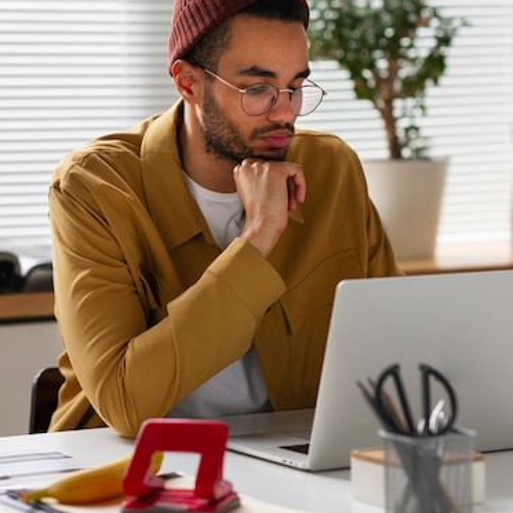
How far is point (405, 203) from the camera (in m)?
4.84
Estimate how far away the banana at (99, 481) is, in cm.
269.1
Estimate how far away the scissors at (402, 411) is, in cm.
258.3
